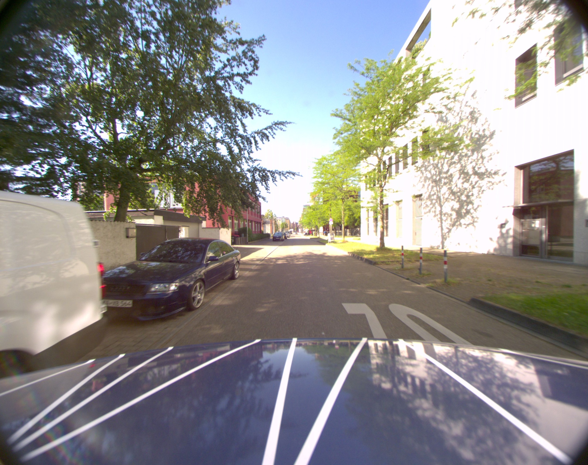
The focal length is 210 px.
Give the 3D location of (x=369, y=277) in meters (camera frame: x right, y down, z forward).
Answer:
(2.93, 1.67, 8.14)

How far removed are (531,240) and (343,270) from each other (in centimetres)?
846

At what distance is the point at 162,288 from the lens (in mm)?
3625

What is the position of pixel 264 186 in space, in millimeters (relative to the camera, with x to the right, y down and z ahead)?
(-1351, -2122, 9157)

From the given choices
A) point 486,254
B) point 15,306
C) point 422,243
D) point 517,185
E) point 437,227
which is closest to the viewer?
point 15,306

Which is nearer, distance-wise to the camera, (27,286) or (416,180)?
(27,286)

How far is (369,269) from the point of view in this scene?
32.1ft

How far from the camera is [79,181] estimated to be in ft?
15.9

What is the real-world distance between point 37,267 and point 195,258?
16.7 ft

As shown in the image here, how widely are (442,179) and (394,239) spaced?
823 centimetres

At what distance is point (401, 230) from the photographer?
20.7m

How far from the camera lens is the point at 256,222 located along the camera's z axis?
44.9m

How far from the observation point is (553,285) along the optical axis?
19.3ft

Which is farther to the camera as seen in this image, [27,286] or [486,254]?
[486,254]

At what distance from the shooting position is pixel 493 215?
10683 millimetres

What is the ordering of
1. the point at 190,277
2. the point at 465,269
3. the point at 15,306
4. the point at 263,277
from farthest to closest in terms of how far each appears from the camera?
the point at 465,269 → the point at 263,277 → the point at 190,277 → the point at 15,306

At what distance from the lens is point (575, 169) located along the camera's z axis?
750 centimetres

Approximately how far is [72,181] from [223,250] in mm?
3676

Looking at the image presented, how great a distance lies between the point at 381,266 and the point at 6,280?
10.4m

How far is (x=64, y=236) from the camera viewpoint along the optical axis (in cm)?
195

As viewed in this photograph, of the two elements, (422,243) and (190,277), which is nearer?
(190,277)

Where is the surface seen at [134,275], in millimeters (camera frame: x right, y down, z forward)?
(-3125, 794, 4014)

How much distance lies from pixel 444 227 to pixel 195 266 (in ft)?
51.8
